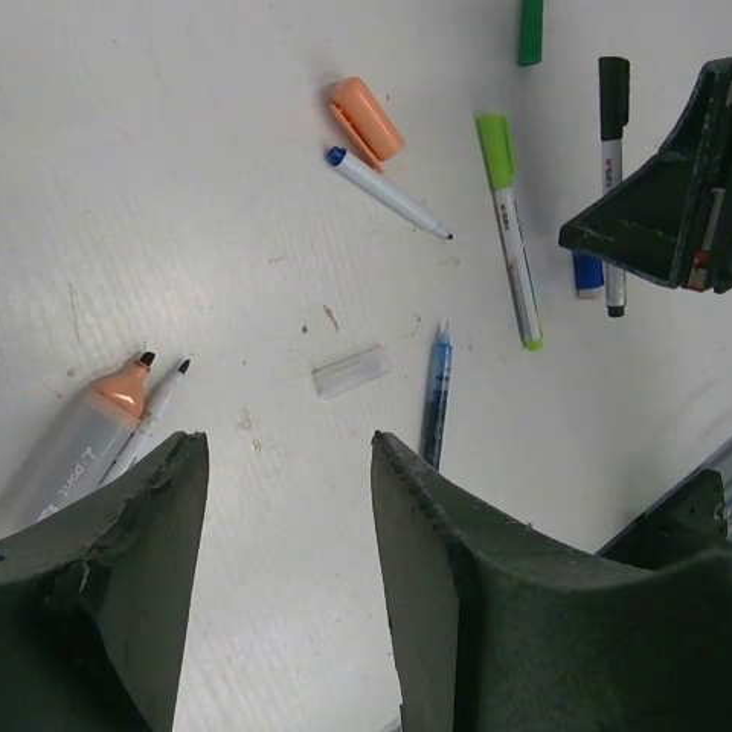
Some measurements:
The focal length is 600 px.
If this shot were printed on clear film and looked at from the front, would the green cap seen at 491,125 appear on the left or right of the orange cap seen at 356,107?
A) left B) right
B
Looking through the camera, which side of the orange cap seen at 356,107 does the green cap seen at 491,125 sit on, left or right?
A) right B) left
A
